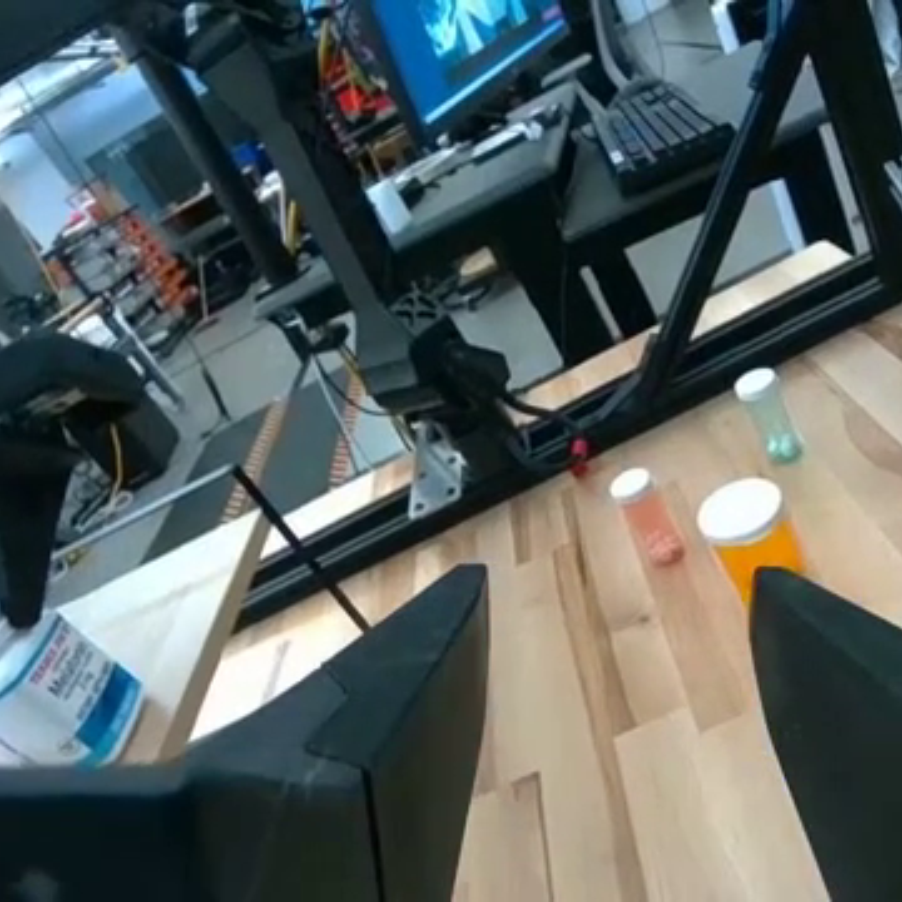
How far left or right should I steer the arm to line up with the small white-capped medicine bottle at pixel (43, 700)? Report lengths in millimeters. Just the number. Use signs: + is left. +217
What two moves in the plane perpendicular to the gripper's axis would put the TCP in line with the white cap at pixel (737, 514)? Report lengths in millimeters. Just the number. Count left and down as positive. [-85, +113]
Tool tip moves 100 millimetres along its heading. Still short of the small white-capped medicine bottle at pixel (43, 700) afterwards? yes
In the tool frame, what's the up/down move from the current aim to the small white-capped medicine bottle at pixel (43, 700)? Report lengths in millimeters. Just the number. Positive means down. +150
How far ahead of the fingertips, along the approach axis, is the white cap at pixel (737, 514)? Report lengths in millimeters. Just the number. 283
